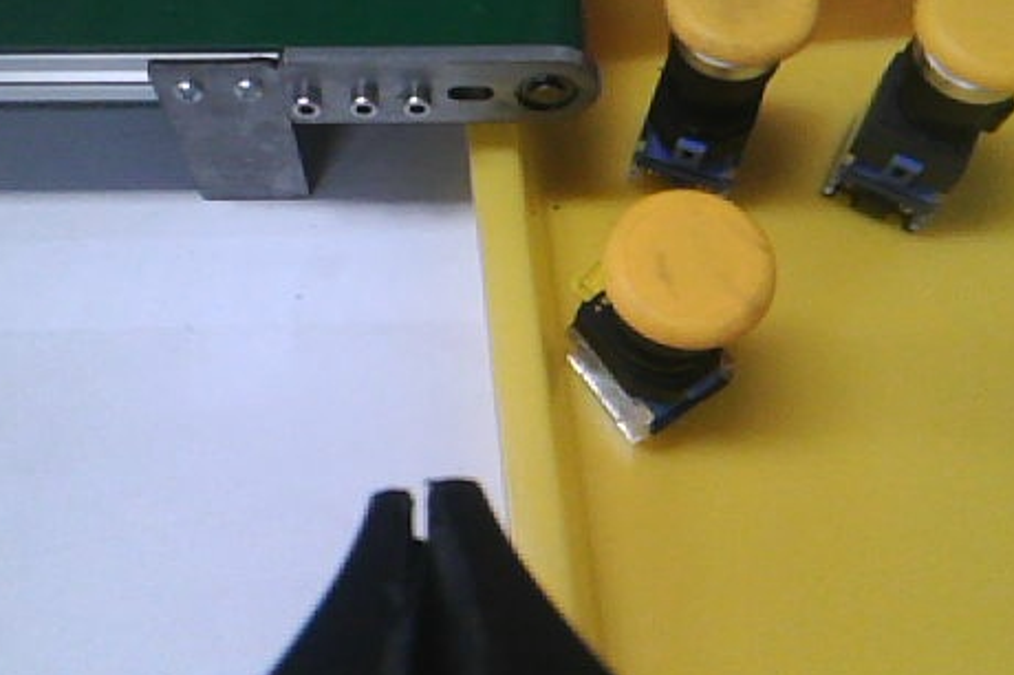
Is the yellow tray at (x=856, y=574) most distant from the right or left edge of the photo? Left.
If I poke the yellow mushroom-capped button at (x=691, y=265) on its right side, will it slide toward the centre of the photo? Yes.
